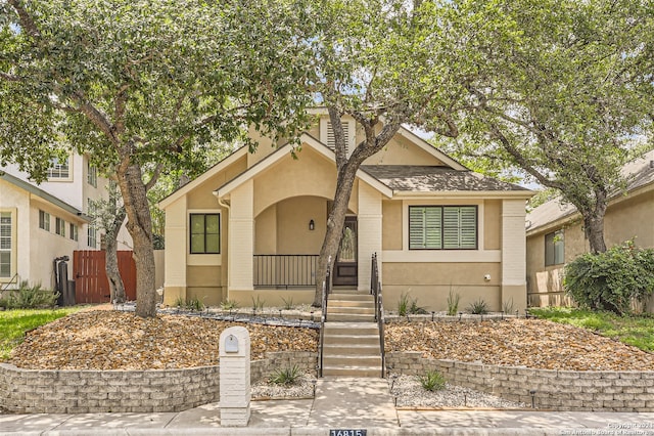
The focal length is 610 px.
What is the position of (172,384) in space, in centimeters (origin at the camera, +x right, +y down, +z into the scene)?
(-244, 261, 967)

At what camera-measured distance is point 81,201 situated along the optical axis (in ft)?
77.9

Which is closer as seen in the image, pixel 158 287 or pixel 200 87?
pixel 200 87

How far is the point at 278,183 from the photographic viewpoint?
16688mm

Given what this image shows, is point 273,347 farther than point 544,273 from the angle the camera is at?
No

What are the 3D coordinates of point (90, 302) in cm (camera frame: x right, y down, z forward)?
(-874, 312, 2270)

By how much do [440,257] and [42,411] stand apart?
10.6m

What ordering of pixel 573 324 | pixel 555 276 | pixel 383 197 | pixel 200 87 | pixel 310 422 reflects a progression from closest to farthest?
pixel 310 422
pixel 200 87
pixel 573 324
pixel 383 197
pixel 555 276

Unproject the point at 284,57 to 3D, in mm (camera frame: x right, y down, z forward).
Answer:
(-754, -2842, 10914)

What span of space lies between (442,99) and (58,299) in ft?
49.5

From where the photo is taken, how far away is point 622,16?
15.7m

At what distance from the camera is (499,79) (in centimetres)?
1427

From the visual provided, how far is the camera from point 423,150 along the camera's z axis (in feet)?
61.2

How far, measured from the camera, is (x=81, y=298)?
74.4 feet

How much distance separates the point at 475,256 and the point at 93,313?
9786mm

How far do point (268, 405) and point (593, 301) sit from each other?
9733 mm

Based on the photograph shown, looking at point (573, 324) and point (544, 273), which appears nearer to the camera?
point (573, 324)

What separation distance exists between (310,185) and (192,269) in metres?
4.19

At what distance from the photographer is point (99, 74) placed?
9.84m

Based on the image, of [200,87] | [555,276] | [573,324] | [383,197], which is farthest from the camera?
[555,276]

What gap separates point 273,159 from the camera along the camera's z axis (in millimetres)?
16141

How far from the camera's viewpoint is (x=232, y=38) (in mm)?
10562

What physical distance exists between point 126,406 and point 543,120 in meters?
11.3
